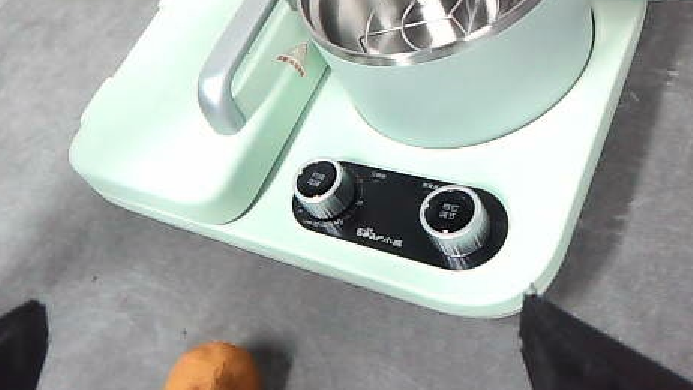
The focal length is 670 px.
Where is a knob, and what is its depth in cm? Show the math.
Pixel: (453, 213)
Edges: (438, 189), (473, 251)
Span in pixels = sqrt((473 - 438)^2 + (251 - 189)^2) = 71 px
Actual span: about 3.7 cm
Depth = focal length * actual span / span in pixels = 670 * 3.7 / 71 = 34.9 cm
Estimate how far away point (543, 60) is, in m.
0.355
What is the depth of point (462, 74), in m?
0.345
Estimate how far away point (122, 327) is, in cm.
50.6
